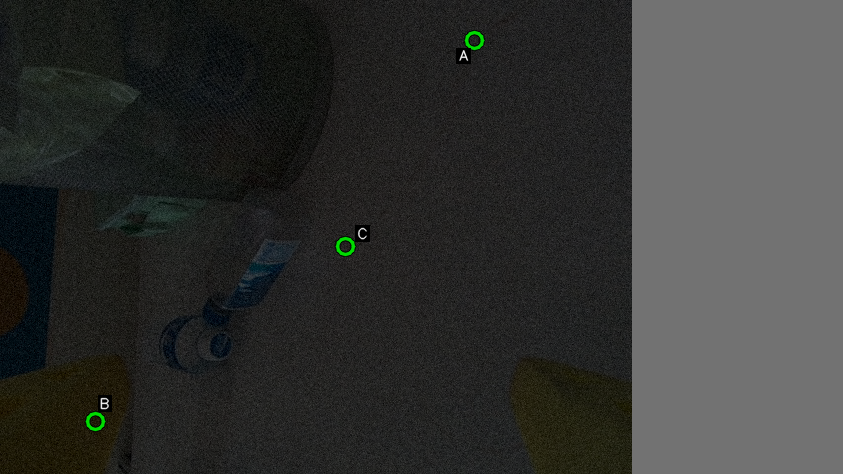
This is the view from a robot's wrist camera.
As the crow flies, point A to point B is 10.9 in.
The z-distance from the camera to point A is 9.7 in.
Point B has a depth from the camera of 3.3 in.
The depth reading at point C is 12.5 in.
